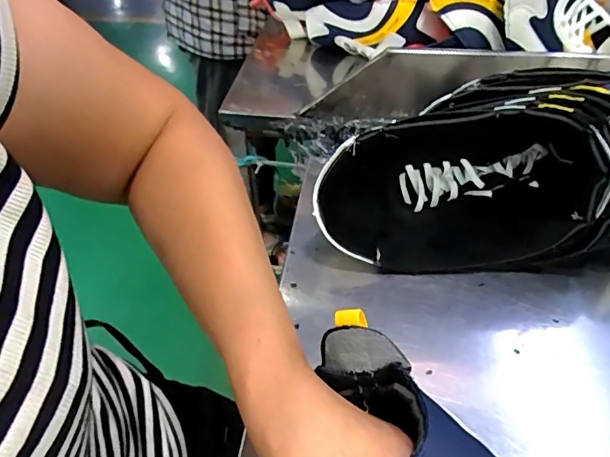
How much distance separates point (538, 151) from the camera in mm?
473

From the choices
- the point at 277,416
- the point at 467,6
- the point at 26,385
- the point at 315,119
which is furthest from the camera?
the point at 315,119

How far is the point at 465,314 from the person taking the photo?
1.312 feet

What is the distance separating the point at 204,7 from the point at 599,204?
2.861 ft

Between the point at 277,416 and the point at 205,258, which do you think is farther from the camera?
the point at 205,258

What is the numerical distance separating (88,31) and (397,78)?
41.6 centimetres

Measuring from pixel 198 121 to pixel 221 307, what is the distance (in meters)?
0.140

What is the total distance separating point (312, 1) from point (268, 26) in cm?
41.4

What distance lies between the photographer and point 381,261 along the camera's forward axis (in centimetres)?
42.6

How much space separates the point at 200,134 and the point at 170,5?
34.21 inches

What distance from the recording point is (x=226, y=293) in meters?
0.257

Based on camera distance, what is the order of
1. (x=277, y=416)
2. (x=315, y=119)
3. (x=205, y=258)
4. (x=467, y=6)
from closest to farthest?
(x=277, y=416) → (x=205, y=258) → (x=467, y=6) → (x=315, y=119)

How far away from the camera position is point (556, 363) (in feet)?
1.829

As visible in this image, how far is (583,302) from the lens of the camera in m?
0.415

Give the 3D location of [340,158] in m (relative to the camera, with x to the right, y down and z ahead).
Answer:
(0.030, -0.059, 0.404)

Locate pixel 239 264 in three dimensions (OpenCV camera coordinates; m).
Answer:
(-0.036, 0.020, 0.267)

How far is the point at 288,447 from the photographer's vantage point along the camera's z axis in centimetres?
21.0

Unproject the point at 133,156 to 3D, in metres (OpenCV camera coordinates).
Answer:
(-0.107, -0.045, 0.302)

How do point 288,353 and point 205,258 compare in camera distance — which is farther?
point 205,258

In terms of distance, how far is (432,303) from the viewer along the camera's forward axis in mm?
405

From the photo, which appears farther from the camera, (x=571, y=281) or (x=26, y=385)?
(x=571, y=281)

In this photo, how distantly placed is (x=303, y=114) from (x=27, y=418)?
1.600ft

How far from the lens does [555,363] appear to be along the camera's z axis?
558 mm
